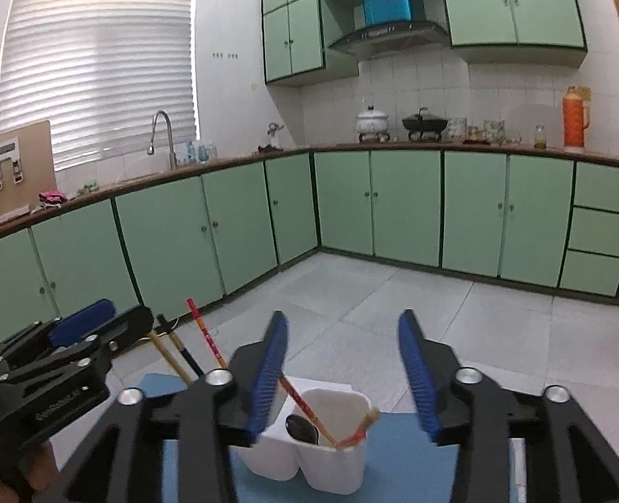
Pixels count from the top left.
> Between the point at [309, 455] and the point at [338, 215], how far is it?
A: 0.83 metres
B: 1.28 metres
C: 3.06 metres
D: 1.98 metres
D
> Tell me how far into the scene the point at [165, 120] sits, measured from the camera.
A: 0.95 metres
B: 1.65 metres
B
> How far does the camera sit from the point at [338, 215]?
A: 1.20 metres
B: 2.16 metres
B
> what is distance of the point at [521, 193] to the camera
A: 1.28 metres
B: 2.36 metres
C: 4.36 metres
A
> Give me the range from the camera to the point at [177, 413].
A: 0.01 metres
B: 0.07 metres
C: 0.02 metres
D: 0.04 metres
B
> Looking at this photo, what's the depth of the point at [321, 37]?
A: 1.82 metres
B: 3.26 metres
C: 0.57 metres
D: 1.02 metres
A
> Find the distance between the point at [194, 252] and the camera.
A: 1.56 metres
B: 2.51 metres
A
